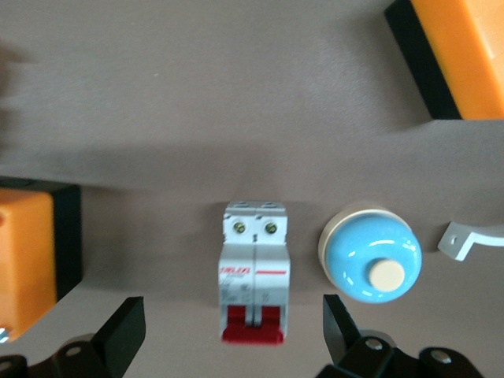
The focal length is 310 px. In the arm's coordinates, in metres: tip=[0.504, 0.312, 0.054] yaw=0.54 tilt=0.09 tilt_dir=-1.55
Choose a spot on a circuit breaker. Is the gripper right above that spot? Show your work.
Circuit breaker: at (253, 272)
Going straight down, the gripper lands at: (233, 301)
Gap right in the picture ≈ 0.011 m
Gap up in the picture ≈ 0.019 m
Picture right, in the arm's axes = (cos(yaw), sin(yaw)) = (cos(0.54), sin(0.54)) = (0.858, 0.514)
Picture up, in the arm's axes = (-sin(yaw), cos(yaw)) = (-0.514, 0.858)
Move = gap right * picture right + gap up * picture up = 0.011 * (0.858, 0.514) + 0.019 * (-0.514, 0.858) = (0.000, 0.022) m
New position = tip + move = (0.504, 0.312) + (0.000, 0.022) = (0.504, 0.334) m
Distance to move = sqrt(0.000^2 + 0.022^2) = 0.022 m
Lined up (within 0.02 m)? 0.022 >= 0.02, so no
